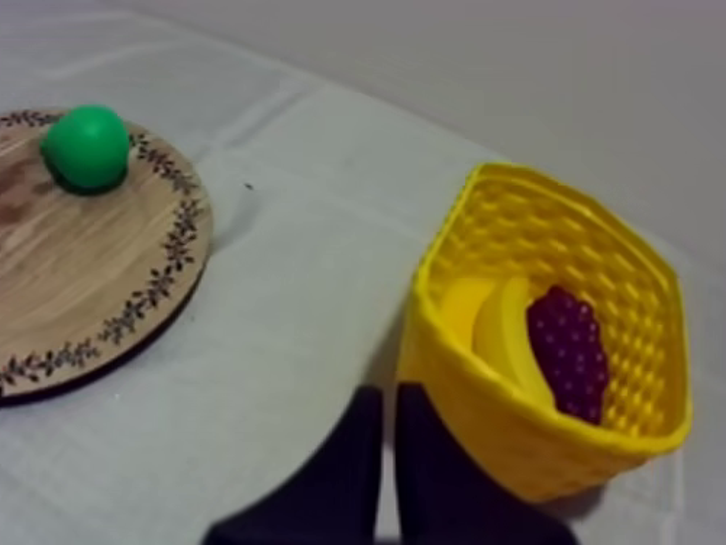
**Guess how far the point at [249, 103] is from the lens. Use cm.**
55.6 centimeters

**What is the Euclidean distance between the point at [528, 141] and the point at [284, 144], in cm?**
28.1 centimeters

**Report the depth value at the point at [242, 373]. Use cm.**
33.3 centimeters

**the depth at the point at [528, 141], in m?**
0.616 meters

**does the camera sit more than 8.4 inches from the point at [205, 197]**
Yes

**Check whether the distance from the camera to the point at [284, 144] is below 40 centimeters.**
No

